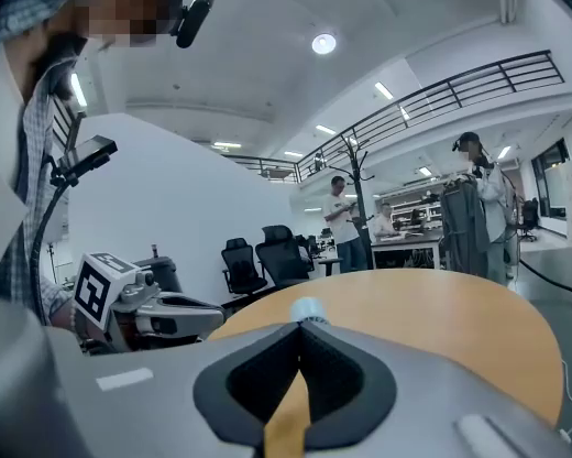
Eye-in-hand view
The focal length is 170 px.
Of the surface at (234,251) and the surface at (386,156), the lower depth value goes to the surface at (234,251).
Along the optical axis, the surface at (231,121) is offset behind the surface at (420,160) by 6ft.
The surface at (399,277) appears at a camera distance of 2ft.
